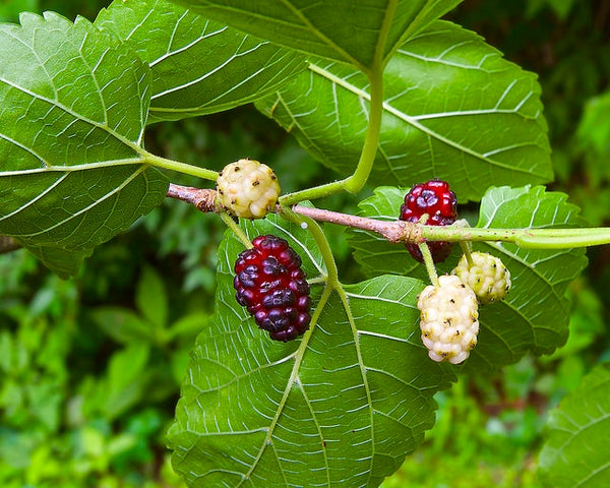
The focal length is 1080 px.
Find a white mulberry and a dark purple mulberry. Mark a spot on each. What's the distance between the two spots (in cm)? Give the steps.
White mulberry: at (448, 319), depth ≈ 20.5 cm
Dark purple mulberry: at (273, 288), depth ≈ 21.5 cm
Offset in the image plane ≈ 3.4 cm
Depth offset = 21.5 - 20.5 = 1.0 cm
Distance = √(offset in the image plane² + depth offset²) = √(3.4² + 1.0²) = 3.5 cm
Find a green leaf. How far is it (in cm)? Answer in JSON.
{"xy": [425, 116], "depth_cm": 29.1}
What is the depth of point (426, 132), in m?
0.290
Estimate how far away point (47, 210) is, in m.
0.212
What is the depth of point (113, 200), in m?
0.219
